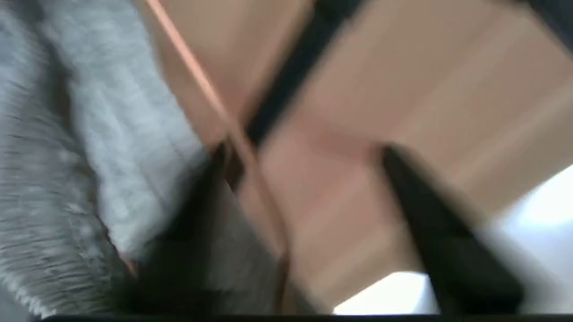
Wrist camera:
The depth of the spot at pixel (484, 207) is 691 millimetres.
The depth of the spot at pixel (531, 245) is 658 millimetres.
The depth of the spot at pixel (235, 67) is 467 millimetres.
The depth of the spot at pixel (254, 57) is 459 millimetres.
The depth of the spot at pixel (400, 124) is 603 millimetres.
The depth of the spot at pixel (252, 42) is 441 millimetres.
